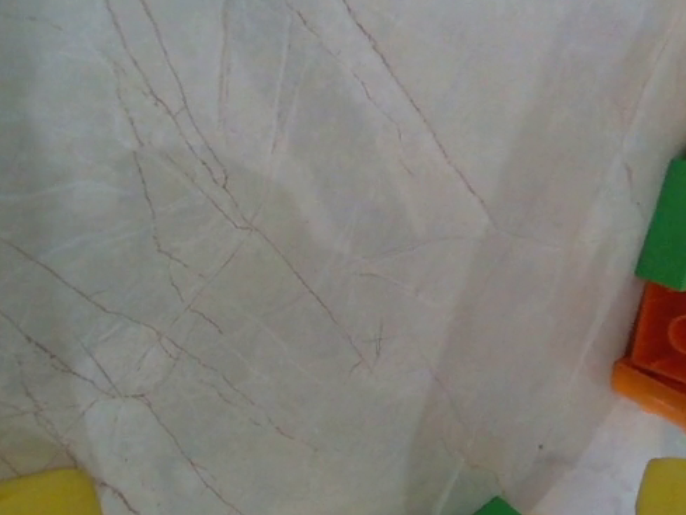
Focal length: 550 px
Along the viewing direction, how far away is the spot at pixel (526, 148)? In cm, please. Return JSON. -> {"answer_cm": 12.5}
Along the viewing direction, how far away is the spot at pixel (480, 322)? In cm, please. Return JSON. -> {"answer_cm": 13.6}
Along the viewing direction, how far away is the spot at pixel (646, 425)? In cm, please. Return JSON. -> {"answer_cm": 22.9}
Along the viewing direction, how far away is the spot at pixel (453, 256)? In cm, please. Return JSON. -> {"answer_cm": 12.3}
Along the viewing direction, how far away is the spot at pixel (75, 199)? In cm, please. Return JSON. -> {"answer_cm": 7.5}
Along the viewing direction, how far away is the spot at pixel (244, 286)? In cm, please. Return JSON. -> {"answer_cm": 9.5}
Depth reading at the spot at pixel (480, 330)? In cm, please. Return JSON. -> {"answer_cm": 13.8}
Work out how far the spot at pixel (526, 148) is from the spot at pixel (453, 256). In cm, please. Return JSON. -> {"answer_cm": 3.0}
